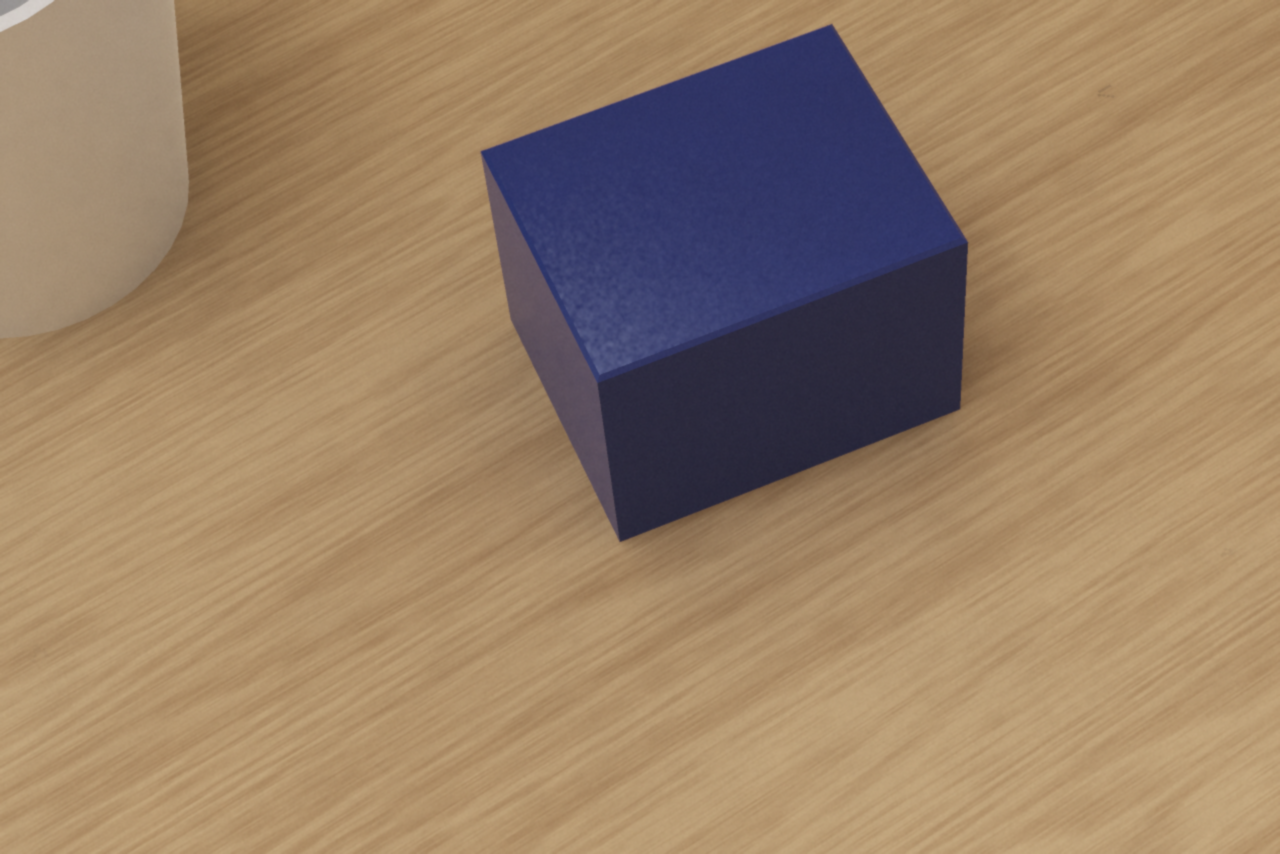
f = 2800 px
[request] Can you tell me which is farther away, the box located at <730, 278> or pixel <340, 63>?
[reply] pixel <340, 63>
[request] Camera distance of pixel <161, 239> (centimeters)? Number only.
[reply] 52.9
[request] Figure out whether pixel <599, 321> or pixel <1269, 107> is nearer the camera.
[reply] pixel <599, 321>
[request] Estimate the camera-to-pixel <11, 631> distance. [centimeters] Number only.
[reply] 49.0
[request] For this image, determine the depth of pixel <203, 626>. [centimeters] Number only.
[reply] 48.8
